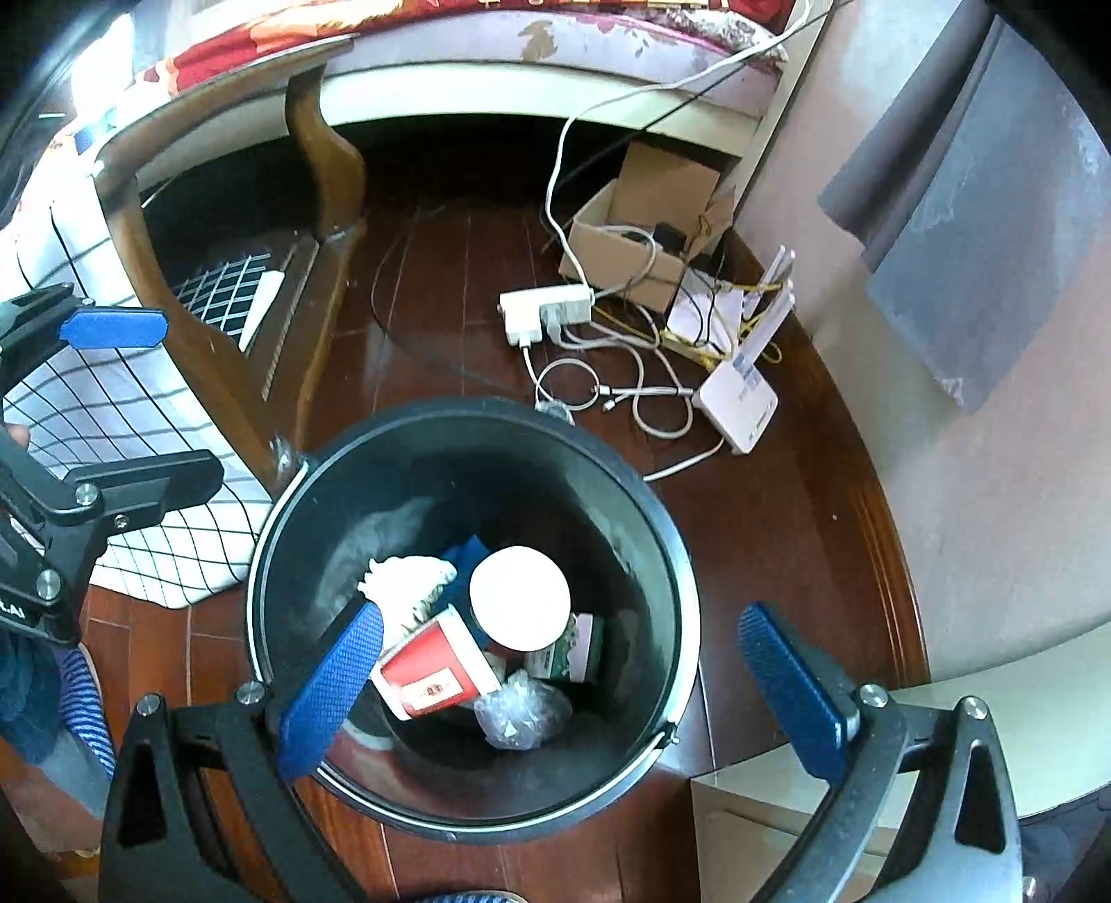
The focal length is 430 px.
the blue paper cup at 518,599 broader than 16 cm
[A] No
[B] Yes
A
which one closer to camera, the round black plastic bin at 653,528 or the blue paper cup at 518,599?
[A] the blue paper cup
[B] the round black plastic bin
B
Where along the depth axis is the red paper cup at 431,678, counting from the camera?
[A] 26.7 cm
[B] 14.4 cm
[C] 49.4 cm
A
